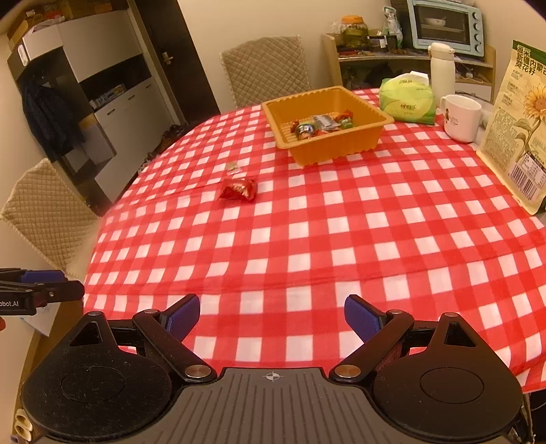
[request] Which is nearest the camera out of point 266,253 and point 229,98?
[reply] Point 266,253.
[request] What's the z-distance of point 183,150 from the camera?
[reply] 668 mm.
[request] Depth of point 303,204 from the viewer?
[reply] 387 mm.
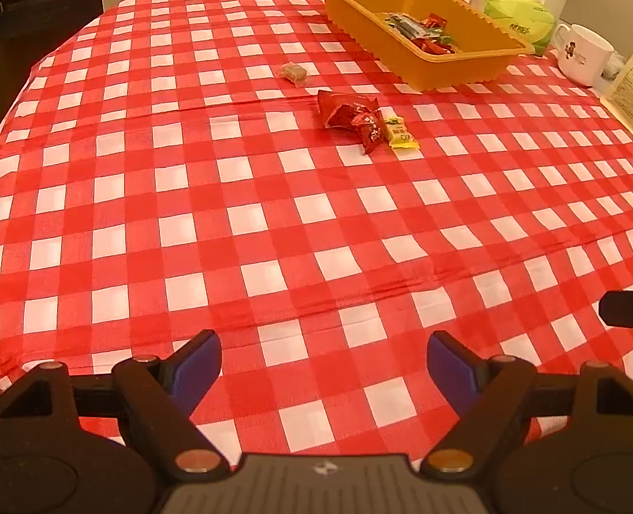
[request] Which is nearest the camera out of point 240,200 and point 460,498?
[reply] Point 460,498.
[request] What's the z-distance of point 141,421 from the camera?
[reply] 72 mm.
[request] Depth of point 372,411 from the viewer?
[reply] 257 mm.
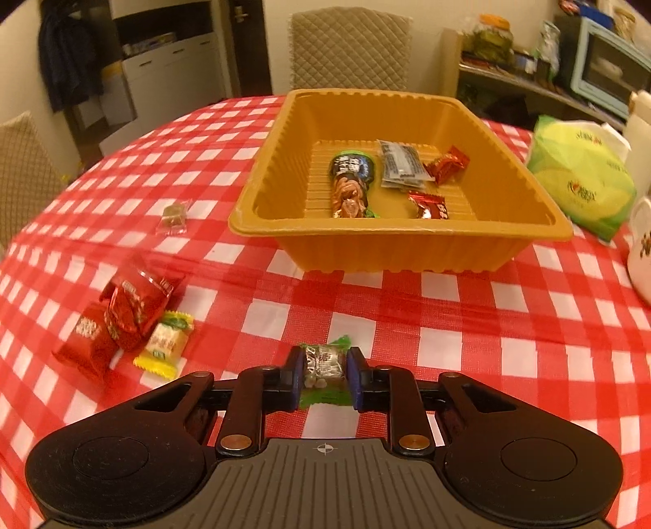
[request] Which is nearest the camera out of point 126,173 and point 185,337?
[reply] Point 185,337.
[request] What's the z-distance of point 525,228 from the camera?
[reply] 148 mm.
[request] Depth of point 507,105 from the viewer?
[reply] 885 mm.
